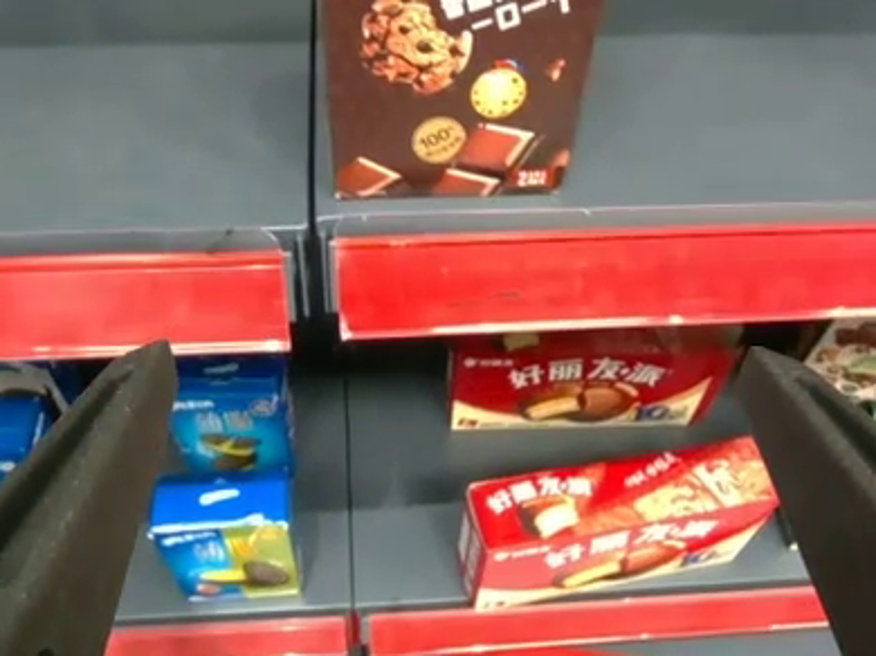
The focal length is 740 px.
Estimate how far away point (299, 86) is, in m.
0.339
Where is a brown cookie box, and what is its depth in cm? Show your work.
Pixel: (454, 82)
Endpoints: (329, 93), (582, 93)
Span in the image = 582 - 329 = 253 px
Real span: about 8.9 cm
Distance from the camera = focal length * real span / span in the image = 740 * 8.9 / 253 = 26.0 cm
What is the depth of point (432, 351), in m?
0.772
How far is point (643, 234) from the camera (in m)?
0.285
